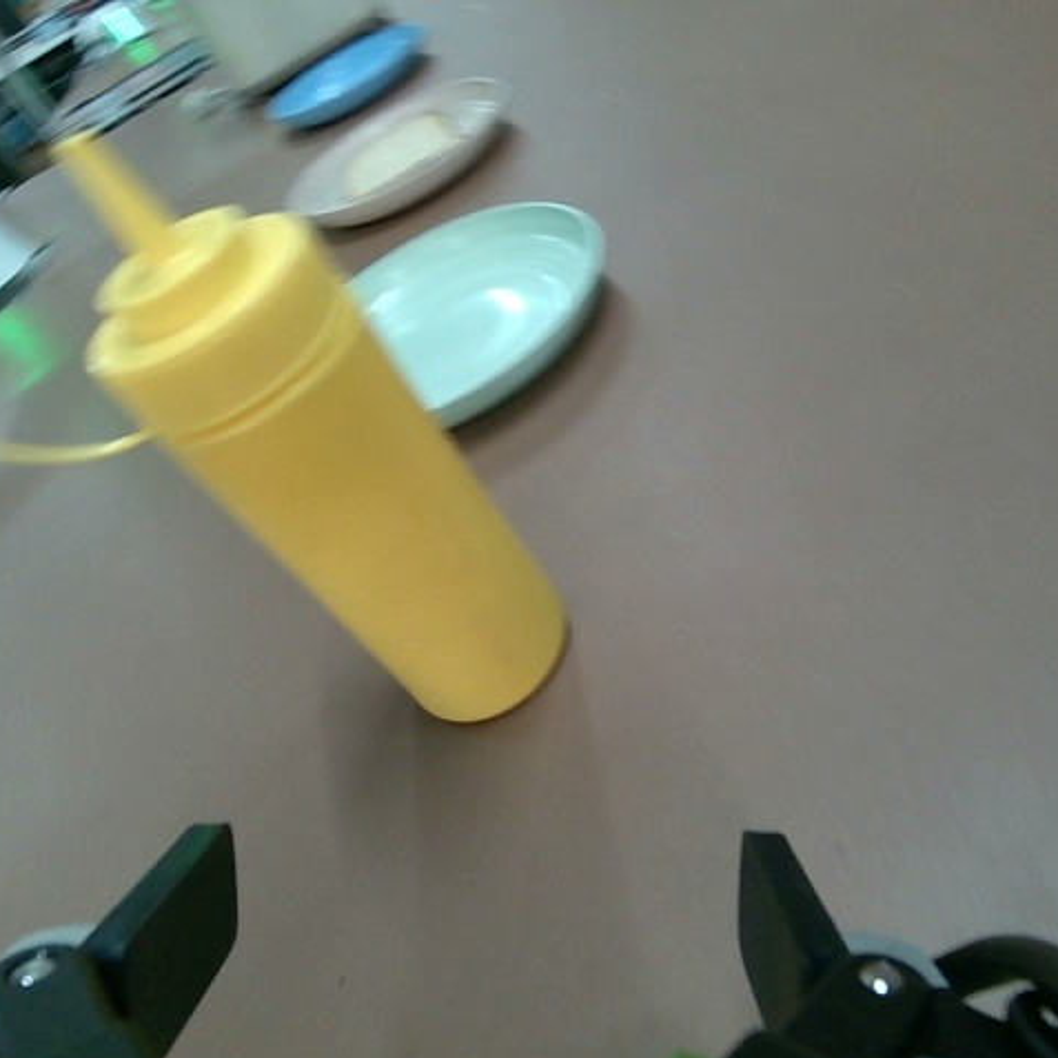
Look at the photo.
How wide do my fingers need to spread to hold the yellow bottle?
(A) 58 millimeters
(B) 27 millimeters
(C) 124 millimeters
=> (A)
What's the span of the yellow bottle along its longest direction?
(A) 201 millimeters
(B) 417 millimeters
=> (A)
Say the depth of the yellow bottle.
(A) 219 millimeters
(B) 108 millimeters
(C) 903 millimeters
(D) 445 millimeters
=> (A)
